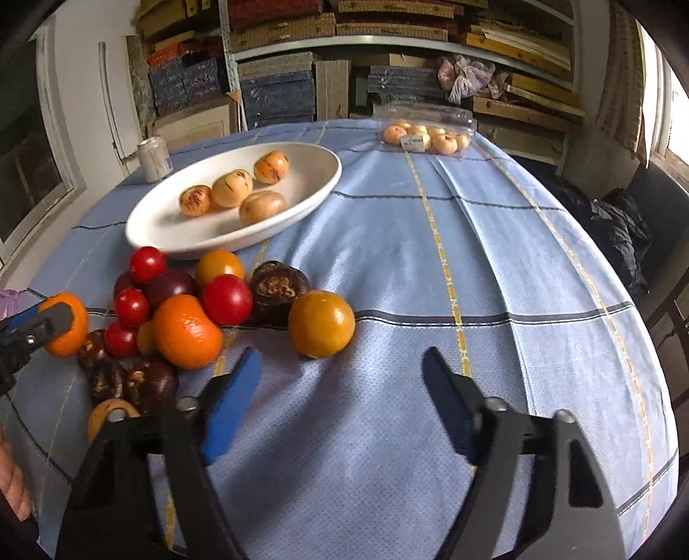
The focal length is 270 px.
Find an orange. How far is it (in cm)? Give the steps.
Location: (321, 319)
Edge pixels: (321, 290), (321, 358)
Span in pixels = 358 − 290 = 68 px
True span ≈ 3.6 cm
Distance from the camera = focal length × true span ÷ span in pixels = 270 × 3.6 ÷ 68 = 14.3 cm
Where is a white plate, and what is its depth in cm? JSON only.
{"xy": [156, 222], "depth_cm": 25.8}
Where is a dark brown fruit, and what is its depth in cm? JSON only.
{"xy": [151, 384], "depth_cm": 11.7}
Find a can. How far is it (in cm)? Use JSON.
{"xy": [154, 158], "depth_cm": 37.6}
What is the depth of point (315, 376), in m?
0.142
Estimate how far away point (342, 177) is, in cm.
31.1
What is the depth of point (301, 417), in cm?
12.6
